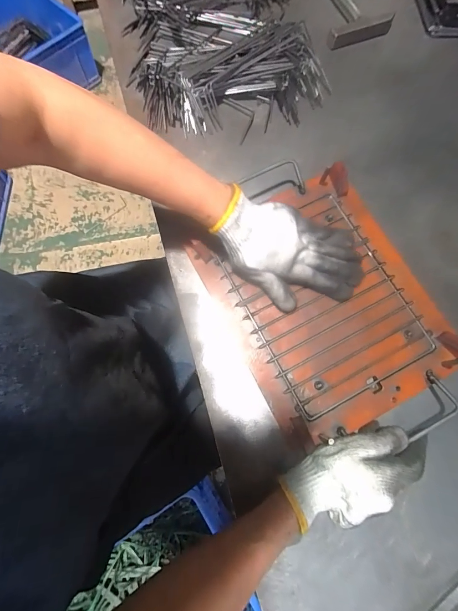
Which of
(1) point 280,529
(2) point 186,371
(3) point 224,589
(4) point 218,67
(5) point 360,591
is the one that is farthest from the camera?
(2) point 186,371

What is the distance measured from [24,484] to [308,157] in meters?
0.48

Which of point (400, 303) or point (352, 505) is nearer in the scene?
point (352, 505)

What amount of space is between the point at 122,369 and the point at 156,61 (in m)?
0.48

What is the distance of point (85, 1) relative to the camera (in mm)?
1483

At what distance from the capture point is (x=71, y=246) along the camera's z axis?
1.17 m

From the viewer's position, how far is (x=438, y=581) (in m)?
0.33

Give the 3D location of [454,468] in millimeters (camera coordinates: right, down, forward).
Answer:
(254, 183, 352)

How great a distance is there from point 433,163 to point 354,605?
0.56m

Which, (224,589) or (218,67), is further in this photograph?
(218,67)

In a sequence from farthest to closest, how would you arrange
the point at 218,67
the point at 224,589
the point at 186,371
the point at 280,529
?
the point at 186,371
the point at 218,67
the point at 280,529
the point at 224,589

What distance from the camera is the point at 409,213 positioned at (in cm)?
44.5

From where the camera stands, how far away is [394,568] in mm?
335

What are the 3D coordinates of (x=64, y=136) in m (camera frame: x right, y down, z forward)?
(-0.134, -0.138, 0.255)

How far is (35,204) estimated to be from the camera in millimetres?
1217

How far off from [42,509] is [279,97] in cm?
55.9

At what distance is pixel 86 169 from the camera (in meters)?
0.29

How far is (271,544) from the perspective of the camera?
279mm

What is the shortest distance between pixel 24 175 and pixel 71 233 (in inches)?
12.66

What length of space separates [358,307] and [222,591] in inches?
12.46

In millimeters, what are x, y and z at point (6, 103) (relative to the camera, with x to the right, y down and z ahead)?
(-157, -142, 221)

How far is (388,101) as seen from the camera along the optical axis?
1.596 ft

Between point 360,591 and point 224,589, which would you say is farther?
point 360,591
